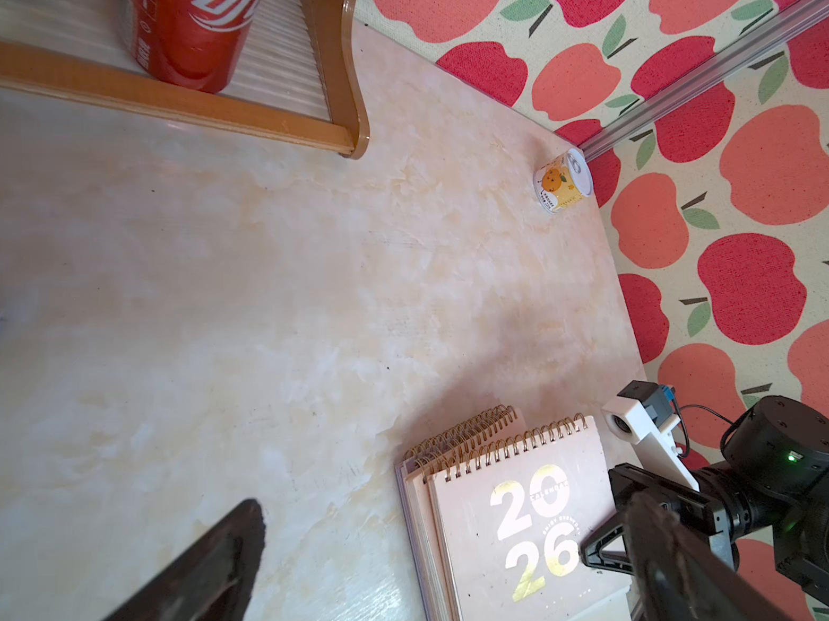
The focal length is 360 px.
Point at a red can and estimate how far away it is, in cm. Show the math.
Position in the image: (185, 38)
Endpoints: (126, 46), (242, 46)
Size in the image = 242 - 126 = 116 px
True size ≈ 6.9 cm
Distance = focal length * true size / size in the image = 360 * 6.9 / 116 = 21.4 cm
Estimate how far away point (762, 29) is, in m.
0.593
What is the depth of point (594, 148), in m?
0.806
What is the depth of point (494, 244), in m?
0.464
